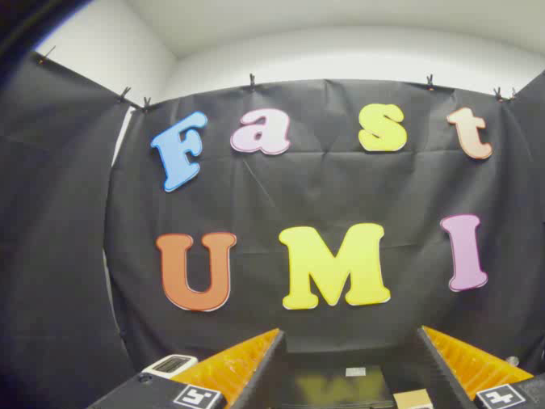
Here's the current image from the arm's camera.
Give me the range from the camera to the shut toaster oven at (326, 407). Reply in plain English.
0.349 m or so.

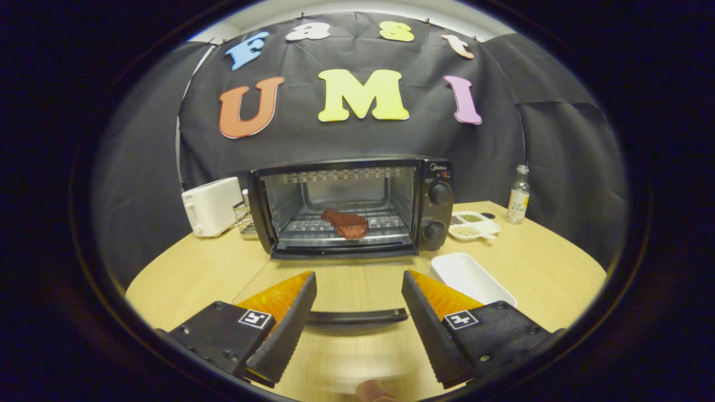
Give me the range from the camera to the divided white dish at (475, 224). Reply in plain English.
0.395 m or so.

